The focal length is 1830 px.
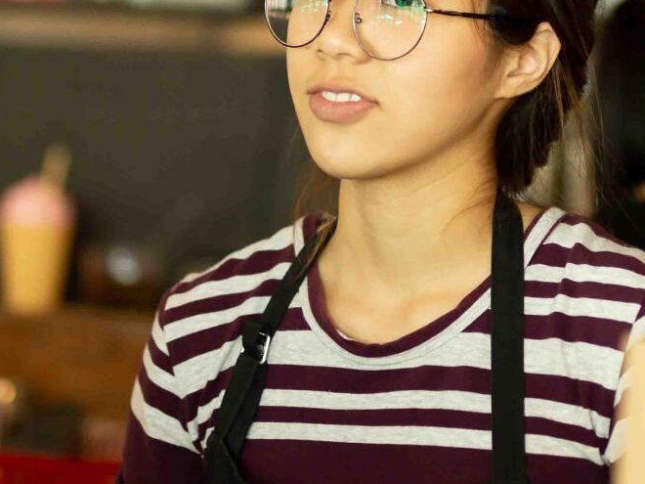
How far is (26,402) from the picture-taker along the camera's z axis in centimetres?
313

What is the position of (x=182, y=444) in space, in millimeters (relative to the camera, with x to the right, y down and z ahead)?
(-117, 169, 1525)

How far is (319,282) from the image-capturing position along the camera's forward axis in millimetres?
1514

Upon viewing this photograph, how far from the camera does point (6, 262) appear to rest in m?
3.26

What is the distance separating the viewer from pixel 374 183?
1485 millimetres

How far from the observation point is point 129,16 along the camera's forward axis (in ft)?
11.6

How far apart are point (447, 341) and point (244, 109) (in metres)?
1.86

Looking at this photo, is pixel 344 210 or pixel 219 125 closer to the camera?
pixel 344 210

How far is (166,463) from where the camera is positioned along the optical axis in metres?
1.53

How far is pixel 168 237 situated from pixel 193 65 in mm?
314

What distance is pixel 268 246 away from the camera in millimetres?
1582

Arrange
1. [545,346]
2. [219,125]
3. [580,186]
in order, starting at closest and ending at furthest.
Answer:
[545,346] → [580,186] → [219,125]

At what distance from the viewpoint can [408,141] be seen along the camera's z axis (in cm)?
144

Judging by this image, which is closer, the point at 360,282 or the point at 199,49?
the point at 360,282

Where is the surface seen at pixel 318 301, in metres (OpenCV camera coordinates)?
(0.00, 0.05, 1.50)

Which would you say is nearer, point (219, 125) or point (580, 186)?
point (580, 186)

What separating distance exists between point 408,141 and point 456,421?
0.22 m

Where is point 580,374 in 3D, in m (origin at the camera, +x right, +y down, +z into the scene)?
(0.19, 0.10, 1.38)

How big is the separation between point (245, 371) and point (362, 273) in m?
0.13

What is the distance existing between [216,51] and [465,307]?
6.37 feet

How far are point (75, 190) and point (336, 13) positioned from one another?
1.99 meters

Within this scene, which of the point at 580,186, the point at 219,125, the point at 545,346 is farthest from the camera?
the point at 219,125

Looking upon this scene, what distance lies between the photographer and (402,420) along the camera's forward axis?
1.41 m
